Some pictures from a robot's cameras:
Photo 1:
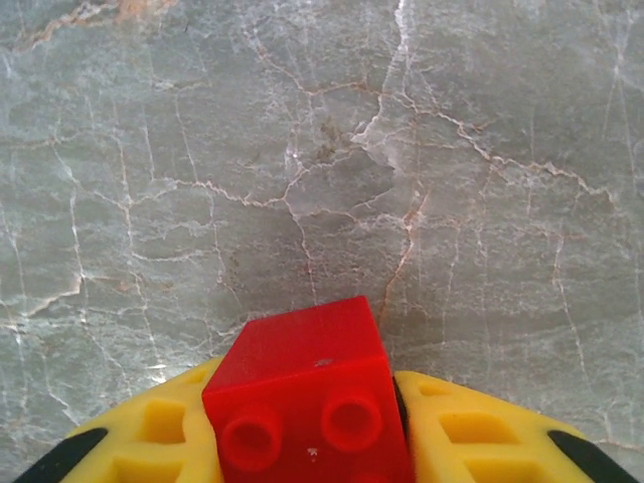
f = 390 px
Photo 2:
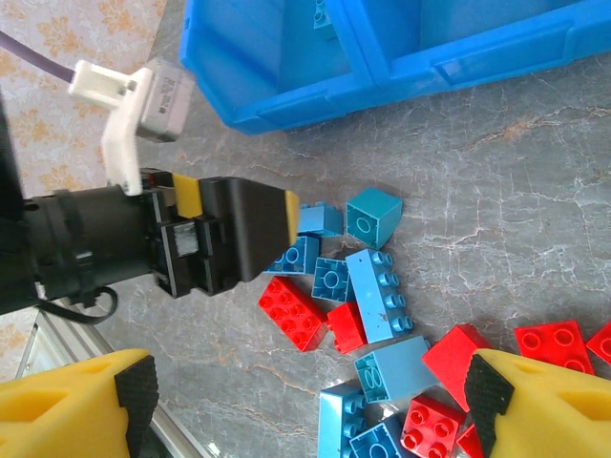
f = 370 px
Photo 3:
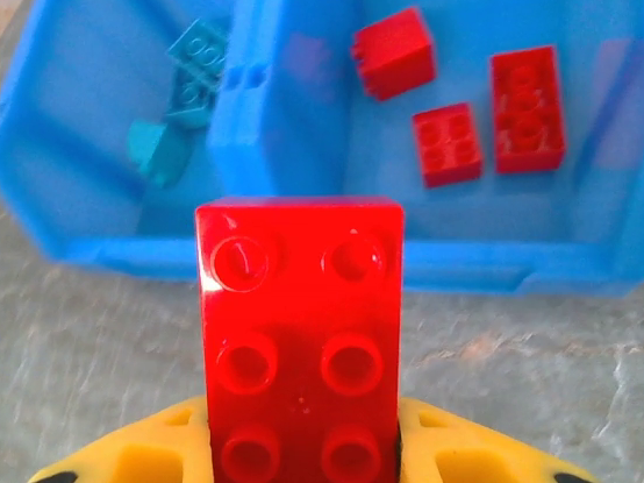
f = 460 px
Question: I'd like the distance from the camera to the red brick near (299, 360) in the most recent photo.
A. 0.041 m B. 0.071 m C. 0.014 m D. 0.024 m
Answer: B. 0.071 m

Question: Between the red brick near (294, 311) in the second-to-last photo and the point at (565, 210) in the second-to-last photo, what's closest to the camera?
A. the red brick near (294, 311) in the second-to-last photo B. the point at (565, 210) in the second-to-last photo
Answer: B. the point at (565, 210) in the second-to-last photo

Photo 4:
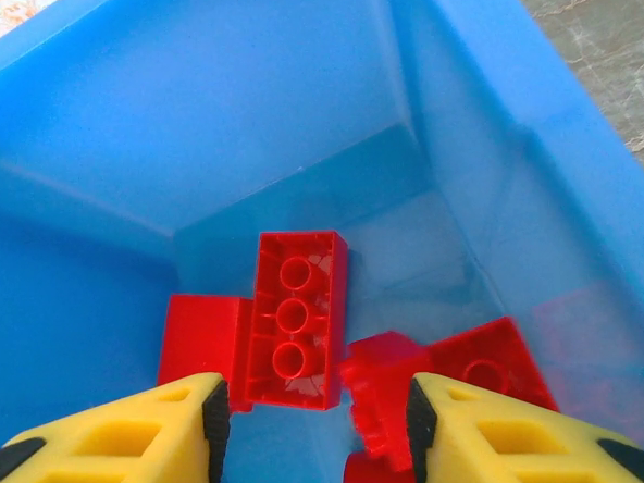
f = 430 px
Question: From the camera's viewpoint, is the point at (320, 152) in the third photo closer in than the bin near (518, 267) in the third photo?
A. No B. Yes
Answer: A. No

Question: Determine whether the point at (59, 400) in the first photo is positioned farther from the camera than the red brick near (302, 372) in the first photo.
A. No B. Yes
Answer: B. Yes

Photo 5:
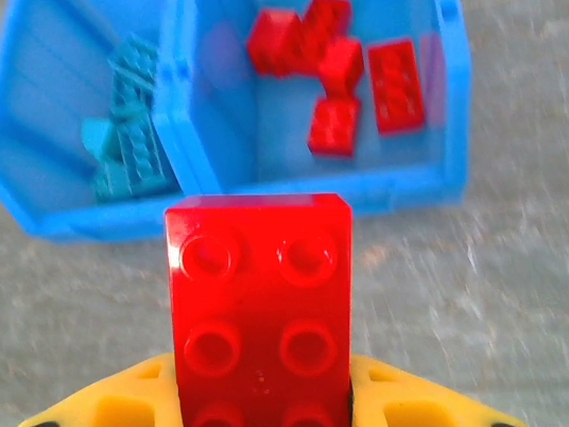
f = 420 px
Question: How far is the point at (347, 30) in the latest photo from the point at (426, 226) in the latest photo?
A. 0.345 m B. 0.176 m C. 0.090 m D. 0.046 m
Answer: B. 0.176 m

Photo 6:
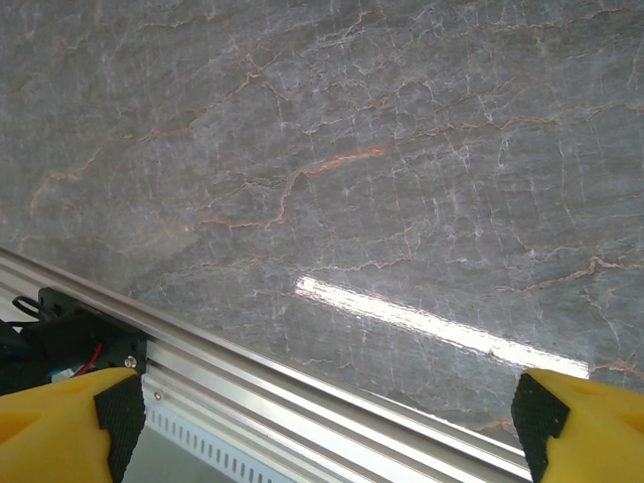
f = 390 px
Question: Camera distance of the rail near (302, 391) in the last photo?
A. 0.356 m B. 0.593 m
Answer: A. 0.356 m

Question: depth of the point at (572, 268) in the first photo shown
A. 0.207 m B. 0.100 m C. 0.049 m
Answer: B. 0.100 m

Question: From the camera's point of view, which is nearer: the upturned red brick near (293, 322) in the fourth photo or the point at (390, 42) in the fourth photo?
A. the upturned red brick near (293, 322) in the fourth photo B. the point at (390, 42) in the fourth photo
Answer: B. the point at (390, 42) in the fourth photo

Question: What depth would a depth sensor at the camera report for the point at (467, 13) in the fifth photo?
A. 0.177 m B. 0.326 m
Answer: B. 0.326 m

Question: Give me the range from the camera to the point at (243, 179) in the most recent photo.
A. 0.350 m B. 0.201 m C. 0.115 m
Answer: A. 0.350 m

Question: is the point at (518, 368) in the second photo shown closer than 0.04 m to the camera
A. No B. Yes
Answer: A. No

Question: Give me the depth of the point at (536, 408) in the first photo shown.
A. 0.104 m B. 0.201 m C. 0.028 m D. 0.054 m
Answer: A. 0.104 m

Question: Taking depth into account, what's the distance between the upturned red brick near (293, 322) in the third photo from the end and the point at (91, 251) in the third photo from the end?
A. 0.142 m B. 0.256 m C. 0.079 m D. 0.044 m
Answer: C. 0.079 m

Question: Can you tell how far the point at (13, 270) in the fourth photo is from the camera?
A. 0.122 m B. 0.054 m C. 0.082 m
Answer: A. 0.122 m

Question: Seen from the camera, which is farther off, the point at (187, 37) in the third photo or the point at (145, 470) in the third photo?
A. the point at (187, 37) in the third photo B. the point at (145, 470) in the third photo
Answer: A. the point at (187, 37) in the third photo

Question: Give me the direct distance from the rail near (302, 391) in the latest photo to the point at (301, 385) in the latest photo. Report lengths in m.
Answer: 0.007 m.

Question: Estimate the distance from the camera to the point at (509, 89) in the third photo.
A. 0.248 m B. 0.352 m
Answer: A. 0.248 m

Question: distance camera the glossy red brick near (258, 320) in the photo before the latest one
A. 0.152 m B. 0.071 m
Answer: B. 0.071 m

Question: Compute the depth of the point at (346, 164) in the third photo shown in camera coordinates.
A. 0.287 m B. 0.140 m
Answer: A. 0.287 m

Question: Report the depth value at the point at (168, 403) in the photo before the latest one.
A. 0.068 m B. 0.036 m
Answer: A. 0.068 m

